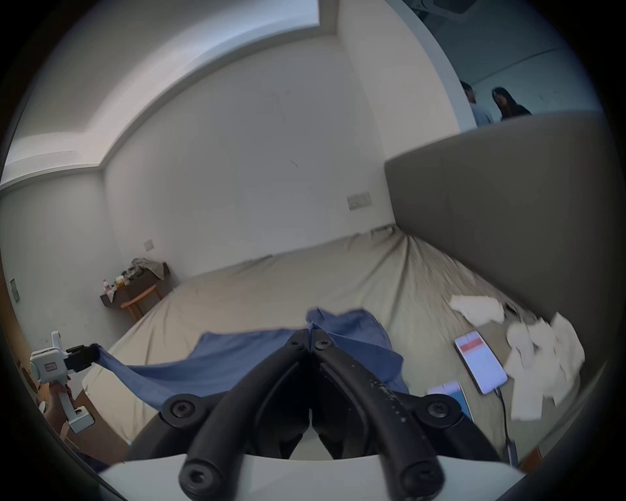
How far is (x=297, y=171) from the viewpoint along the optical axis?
1290mm

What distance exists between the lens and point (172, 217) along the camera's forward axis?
1437mm

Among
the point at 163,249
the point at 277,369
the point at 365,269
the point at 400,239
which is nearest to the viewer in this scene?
the point at 277,369

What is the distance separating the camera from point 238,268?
1.407m

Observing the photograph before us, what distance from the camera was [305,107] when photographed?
1.129m

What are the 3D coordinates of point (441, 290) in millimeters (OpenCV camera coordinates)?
(428, 132, 513)

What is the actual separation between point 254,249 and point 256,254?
5.3 centimetres

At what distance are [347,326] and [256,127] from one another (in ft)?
4.798

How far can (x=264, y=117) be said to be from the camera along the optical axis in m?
1.163

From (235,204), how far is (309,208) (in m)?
0.601

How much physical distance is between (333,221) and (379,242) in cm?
42.9

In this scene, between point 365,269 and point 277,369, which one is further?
point 365,269

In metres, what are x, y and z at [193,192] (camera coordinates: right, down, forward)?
(-1.054, -0.514, 1.363)

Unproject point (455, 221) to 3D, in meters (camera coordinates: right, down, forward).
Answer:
(0.547, -0.112, 0.571)

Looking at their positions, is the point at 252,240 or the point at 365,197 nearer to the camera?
the point at 365,197

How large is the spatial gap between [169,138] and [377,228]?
2.084m

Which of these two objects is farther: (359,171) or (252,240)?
(252,240)

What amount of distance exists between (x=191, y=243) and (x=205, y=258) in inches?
8.16

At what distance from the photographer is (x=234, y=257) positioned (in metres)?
1.526

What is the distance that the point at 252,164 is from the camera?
128.4cm

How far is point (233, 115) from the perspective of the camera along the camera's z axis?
1157 millimetres

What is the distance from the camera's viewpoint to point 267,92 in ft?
3.584

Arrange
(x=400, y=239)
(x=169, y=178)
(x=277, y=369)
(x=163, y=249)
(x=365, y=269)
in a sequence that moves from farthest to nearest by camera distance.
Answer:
(x=163, y=249) > (x=169, y=178) > (x=400, y=239) > (x=365, y=269) > (x=277, y=369)
